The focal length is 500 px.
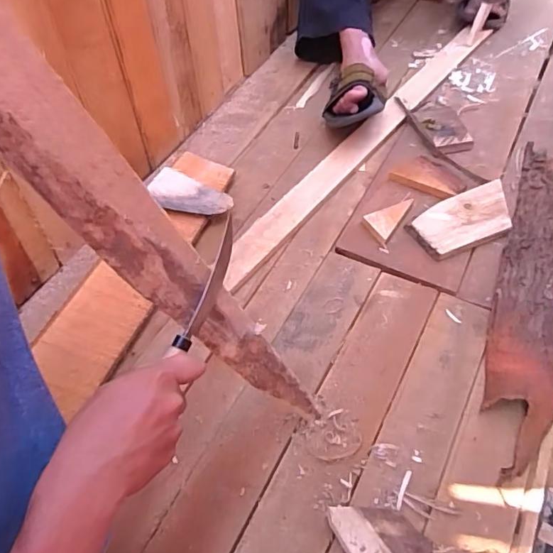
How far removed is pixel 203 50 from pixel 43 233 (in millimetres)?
465

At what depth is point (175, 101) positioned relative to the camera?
894 millimetres

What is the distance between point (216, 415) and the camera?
2.128 ft

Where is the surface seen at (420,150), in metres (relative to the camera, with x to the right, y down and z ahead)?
(0.263, -0.229, 0.921)

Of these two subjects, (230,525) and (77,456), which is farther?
(230,525)

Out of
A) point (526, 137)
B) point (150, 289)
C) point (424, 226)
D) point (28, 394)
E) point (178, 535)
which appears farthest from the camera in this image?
point (526, 137)

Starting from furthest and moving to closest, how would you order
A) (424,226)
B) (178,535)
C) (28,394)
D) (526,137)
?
(526,137) > (424,226) > (178,535) > (28,394)

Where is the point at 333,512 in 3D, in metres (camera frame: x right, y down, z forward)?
(0.063, 0.264, 0.560)

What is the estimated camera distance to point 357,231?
818 mm

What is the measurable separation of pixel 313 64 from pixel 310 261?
556 millimetres

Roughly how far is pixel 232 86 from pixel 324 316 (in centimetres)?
59.0

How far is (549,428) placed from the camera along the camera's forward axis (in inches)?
24.26

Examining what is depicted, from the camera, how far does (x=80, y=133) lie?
13.06 inches

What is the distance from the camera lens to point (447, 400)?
643mm

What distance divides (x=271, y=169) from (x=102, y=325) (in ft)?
1.340

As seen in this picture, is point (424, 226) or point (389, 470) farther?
point (424, 226)

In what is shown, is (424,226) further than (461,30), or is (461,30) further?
(461,30)

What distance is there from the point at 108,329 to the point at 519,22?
1159mm

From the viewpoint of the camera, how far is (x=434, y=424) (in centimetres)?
62.5

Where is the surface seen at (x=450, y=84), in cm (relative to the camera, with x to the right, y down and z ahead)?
(36.1, -39.8, 105.0)

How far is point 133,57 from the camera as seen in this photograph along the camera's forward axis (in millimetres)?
765

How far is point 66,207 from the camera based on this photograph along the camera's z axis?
346mm

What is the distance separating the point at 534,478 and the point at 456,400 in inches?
4.67
